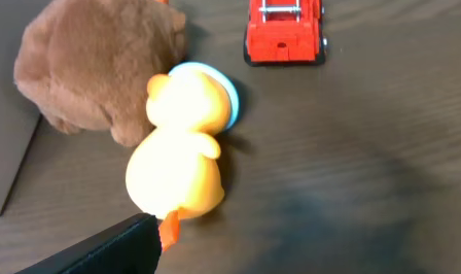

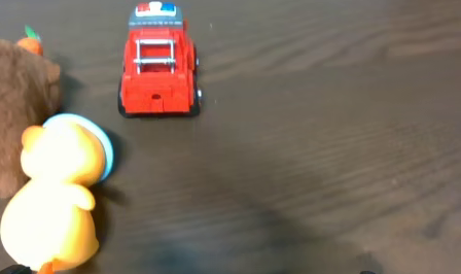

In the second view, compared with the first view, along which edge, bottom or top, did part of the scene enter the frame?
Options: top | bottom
top

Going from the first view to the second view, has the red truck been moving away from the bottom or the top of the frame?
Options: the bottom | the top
the top

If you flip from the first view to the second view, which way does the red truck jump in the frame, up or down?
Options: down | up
down

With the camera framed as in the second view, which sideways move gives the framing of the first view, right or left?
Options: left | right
left

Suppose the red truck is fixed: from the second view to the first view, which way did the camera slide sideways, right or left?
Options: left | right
left

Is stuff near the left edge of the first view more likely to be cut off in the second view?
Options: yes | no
yes

